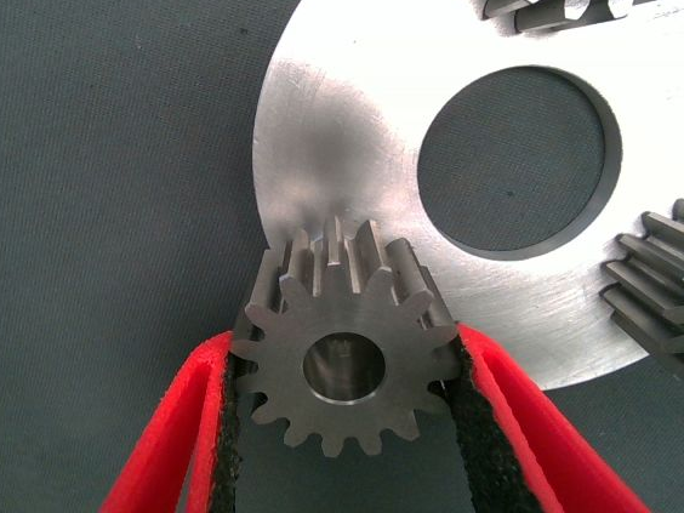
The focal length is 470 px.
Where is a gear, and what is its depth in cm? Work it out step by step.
Location: (351, 349)
Endpoints: (242, 392), (437, 294)
Size in pixels = sqrt((437 - 242)^2 + (392 - 294)^2) = 218 px
Actual size ≈ 4.0 cm
Depth = focal length * actual size / size in pixels = 470 * 4.0 / 218 = 8.6 cm
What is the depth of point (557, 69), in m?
0.115
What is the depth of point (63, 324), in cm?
16.1
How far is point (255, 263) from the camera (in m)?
0.146
